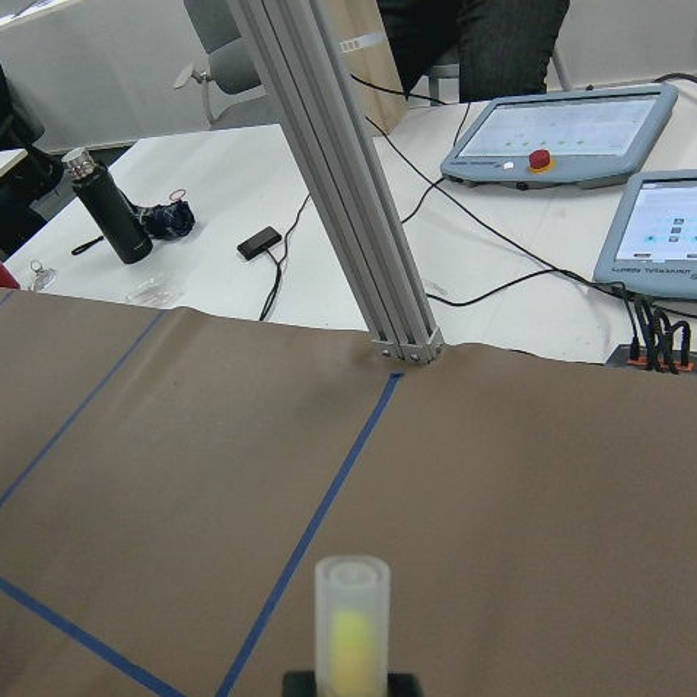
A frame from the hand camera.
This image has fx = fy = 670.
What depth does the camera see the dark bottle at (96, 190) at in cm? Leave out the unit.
122
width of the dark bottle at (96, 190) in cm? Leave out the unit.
7
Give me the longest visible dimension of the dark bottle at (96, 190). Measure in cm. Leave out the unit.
23
